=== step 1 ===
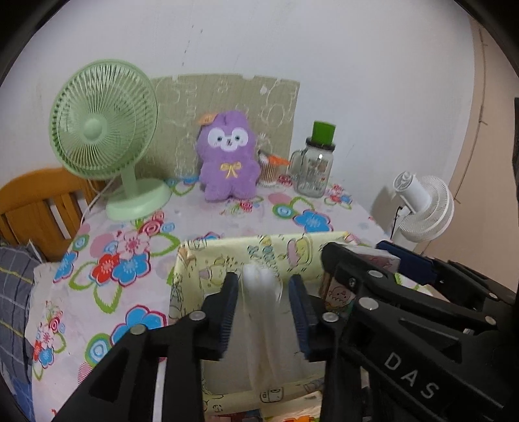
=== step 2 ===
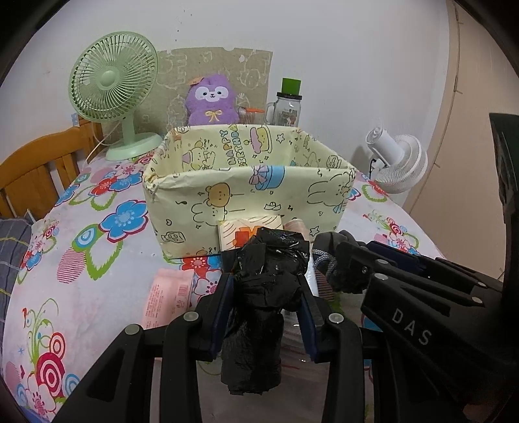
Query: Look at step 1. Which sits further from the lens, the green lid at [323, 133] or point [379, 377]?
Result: the green lid at [323, 133]
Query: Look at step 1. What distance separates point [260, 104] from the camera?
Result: 44.9 cm
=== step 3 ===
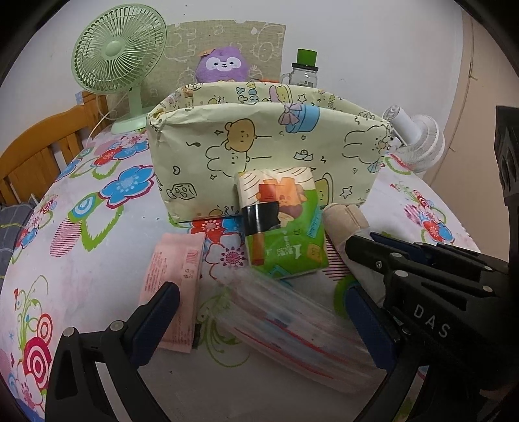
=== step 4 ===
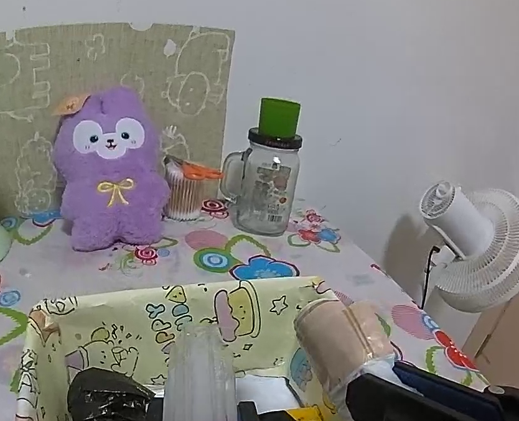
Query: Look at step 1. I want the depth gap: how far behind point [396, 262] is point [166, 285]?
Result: 14.2 cm
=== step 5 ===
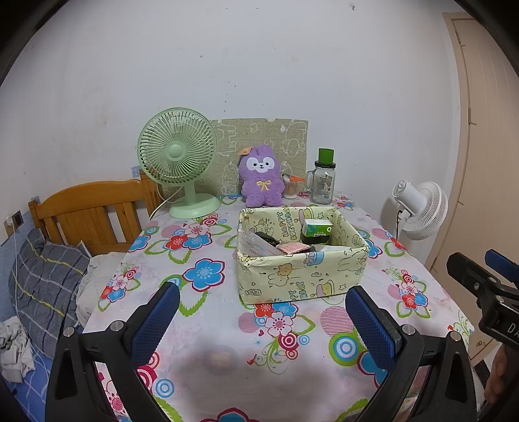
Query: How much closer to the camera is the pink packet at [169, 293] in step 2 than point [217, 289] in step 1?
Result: 7.8 cm
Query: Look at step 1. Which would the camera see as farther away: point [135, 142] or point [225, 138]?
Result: point [225, 138]
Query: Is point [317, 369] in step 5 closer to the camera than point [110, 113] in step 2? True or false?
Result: true
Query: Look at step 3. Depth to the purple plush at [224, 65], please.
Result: 37.5 cm
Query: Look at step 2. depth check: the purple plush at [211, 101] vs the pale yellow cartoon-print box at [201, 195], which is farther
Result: the purple plush
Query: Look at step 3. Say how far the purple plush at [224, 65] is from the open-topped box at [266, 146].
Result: 44.2 cm
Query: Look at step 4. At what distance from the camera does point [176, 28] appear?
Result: 51.3 cm
